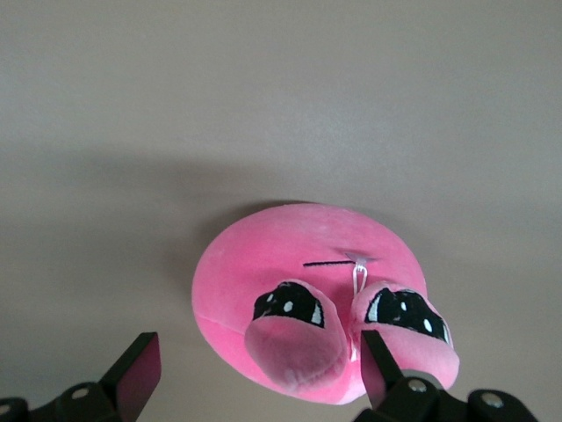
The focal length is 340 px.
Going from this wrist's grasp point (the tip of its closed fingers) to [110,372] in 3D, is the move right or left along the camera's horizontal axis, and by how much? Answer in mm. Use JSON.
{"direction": "left", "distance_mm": 49}

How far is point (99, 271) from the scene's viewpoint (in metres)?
0.329

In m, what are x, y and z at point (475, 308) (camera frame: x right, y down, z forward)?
(0.204, 0.102, 0.358)

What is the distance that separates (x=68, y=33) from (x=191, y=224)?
0.197m

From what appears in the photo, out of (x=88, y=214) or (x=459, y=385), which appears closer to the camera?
(x=88, y=214)

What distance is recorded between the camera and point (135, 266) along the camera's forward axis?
33.0 centimetres

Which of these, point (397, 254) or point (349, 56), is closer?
point (397, 254)

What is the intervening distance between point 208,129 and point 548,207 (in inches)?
13.72

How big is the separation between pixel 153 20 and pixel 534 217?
1.354ft

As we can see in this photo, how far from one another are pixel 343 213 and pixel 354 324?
0.099 metres

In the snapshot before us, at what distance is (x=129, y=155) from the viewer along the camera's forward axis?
12.31 inches

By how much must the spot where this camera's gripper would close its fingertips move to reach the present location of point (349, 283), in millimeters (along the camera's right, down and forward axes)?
(53, -14, 54)

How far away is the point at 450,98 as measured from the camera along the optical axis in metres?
0.320

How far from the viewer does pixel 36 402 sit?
13.68 inches

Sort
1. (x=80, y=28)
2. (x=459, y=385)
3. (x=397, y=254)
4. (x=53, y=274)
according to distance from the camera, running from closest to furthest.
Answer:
1. (x=397, y=254)
2. (x=80, y=28)
3. (x=53, y=274)
4. (x=459, y=385)

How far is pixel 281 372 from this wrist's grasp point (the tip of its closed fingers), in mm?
22

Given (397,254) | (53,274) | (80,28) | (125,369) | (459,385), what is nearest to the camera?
(125,369)

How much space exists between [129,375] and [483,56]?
372mm

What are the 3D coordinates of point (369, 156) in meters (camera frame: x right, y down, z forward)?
(0.082, -0.053, 0.325)

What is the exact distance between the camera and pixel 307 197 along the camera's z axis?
1.077 ft

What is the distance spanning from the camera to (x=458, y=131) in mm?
326

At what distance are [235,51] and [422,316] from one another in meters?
0.262

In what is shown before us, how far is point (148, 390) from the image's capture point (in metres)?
0.137

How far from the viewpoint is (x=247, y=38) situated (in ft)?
0.989

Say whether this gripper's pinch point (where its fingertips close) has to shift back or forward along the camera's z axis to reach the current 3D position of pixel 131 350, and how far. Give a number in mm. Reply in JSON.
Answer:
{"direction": "back", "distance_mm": 34}

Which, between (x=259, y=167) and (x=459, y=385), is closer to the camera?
(x=259, y=167)

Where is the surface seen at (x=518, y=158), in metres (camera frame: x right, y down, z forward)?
(0.233, -0.053, 0.333)
